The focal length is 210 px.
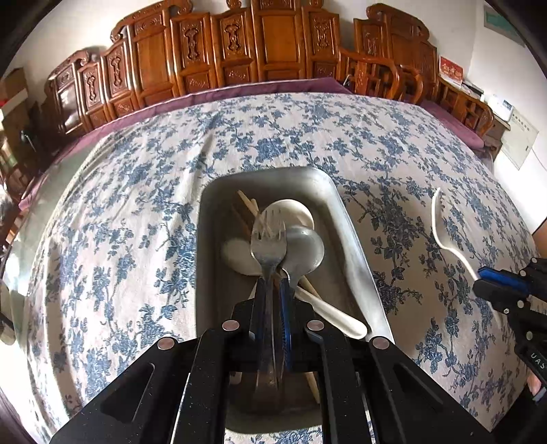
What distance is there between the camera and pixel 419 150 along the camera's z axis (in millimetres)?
324

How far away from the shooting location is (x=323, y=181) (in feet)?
0.63

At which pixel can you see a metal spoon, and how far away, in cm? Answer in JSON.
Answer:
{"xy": [306, 251], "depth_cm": 17.2}

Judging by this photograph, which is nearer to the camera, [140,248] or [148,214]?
[140,248]

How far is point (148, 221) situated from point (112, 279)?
8.8 centimetres

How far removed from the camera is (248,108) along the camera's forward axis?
1.372 feet

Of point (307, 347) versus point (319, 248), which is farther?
point (319, 248)

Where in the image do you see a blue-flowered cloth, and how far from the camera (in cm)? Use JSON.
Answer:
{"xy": [137, 205], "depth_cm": 25.4}

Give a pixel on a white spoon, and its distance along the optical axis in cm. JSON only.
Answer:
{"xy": [291, 212], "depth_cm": 19.9}

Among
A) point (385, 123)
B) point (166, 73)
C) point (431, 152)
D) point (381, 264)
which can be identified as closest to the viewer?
point (381, 264)

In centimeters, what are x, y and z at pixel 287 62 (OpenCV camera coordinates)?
(7.5, -91.3, 85.6)

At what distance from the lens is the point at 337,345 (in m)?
0.07

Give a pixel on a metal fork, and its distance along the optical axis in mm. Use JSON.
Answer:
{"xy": [269, 244], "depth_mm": 169}

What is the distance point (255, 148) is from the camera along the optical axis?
1.031ft

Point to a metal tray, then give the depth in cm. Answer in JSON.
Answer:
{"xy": [356, 239], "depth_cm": 15.0}

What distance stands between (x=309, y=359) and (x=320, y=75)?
1283 millimetres

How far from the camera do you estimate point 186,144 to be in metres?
0.34

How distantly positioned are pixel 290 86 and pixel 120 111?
1002 mm

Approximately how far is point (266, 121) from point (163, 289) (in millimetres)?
347

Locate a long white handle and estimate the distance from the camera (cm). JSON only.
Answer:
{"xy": [333, 314], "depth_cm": 14.2}

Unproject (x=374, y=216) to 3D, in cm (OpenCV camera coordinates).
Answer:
(12.0, -1.9, 22.9)

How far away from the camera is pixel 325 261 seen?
0.649 feet

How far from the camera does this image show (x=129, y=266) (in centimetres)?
20.0
